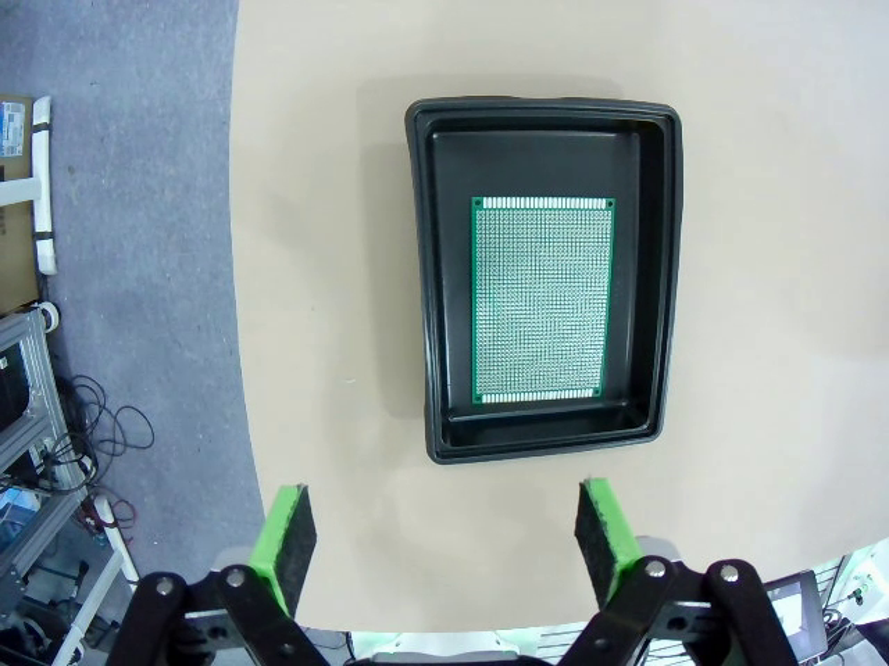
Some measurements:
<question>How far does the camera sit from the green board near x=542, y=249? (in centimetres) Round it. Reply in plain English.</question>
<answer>The camera is 26 cm from the green board near x=542, y=249.</answer>
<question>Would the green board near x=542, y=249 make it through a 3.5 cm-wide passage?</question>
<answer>no</answer>
